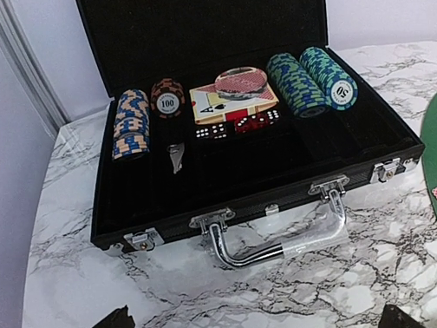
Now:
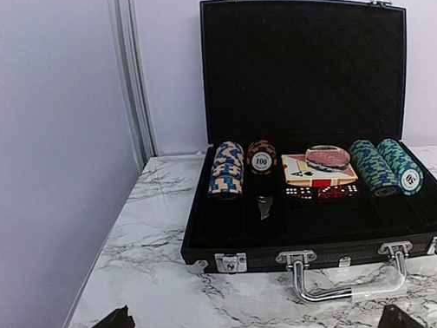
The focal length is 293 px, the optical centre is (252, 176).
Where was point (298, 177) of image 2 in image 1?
[209, 114]
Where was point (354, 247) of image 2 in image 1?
[278, 194]
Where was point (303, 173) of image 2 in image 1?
[214, 108]
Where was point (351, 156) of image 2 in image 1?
[269, 75]
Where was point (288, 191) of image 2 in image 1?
[198, 133]
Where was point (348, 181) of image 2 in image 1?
[267, 106]
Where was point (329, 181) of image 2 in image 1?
[245, 111]
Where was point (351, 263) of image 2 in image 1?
[280, 209]
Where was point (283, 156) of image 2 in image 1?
[191, 91]
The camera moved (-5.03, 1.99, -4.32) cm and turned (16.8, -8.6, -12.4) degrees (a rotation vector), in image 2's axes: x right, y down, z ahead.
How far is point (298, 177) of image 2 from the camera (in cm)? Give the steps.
Match in image 1: (209, 114)
Lens distortion: small
With the camera's turn undone = (209, 114) rotated by (-16.8, 8.6, 12.4) degrees = (258, 198)
Parallax in x = 258 − 298 = -40 px
Pixels from centre = 258 − 252 = 6 px
Depth = (focal length × move right − pixels from centre × move ahead) / parallax = (293 × (-5.03) − 6 × (-4.32)) / (-40) = (-1473.79 − (-25.92)) / (-40) = -1447.87 / (-40) = 36.2 cm
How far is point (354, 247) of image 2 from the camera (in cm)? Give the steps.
Match in image 1: (278, 194)
Lens distortion: too large to triangulate
Depth ≈ 24.6 cm
